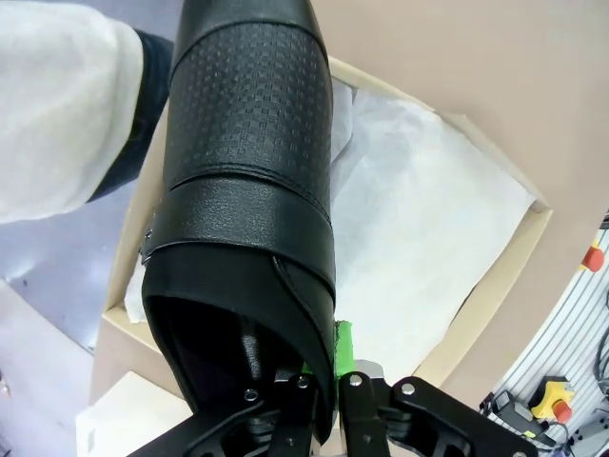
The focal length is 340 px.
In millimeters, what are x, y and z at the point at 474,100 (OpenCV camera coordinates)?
(200, -160, 348)

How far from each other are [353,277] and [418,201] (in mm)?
84

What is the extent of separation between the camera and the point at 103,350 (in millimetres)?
498

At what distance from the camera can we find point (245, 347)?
0.130 meters

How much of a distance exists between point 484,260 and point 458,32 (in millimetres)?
272

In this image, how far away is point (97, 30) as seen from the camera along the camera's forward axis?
344mm

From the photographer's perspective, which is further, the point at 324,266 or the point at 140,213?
the point at 140,213

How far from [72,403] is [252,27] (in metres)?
2.852

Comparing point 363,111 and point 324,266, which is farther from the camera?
point 363,111

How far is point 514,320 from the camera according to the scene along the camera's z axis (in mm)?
415

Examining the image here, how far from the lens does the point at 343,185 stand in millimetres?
280

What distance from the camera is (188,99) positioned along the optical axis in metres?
0.112

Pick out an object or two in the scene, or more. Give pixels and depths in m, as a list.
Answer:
- shoe [248,143]: 0.103 m

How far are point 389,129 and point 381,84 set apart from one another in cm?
3.8

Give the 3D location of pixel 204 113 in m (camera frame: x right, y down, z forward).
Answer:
(-0.033, -0.041, 0.107)

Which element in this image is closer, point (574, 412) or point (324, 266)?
point (324, 266)

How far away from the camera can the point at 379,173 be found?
268 millimetres

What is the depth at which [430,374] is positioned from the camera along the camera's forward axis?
418mm
